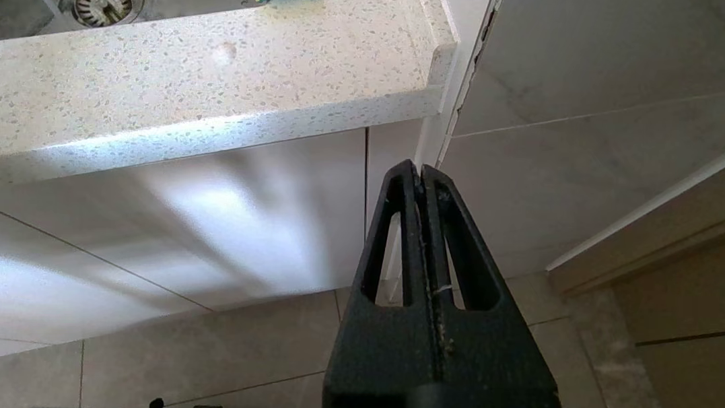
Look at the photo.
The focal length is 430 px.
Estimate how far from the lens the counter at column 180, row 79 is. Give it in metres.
0.323 metres.
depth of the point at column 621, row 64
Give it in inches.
12.7 inches.
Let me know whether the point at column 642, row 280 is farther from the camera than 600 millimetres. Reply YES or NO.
YES.
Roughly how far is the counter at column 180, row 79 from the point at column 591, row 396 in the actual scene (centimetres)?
127.6 centimetres.
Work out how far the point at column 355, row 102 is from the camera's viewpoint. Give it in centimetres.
32.1 centimetres.
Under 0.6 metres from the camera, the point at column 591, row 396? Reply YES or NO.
NO.
